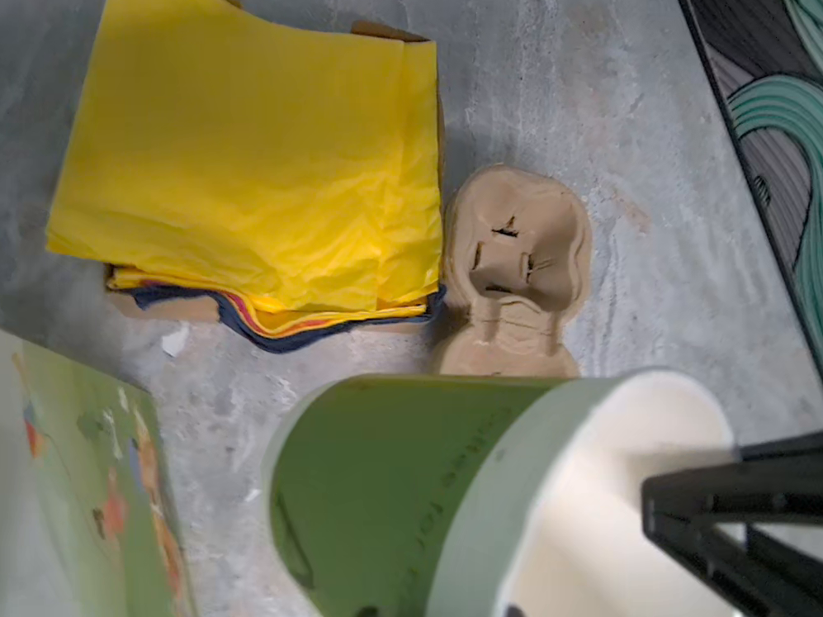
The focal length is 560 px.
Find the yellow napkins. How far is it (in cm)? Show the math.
Pixel: (248, 151)
Edge pixels: (221, 322), (309, 31)
Span in pixels = sqrt((309 - 221)**2 + (322 - 31)**2) = 304 px
Physical span ~ 21.2 cm
Depth = focal length * physical span / span in pixels = 560 * 21.2 / 304 = 39.1 cm
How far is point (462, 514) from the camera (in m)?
0.092
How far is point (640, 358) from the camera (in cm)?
49.3
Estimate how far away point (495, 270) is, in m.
0.424
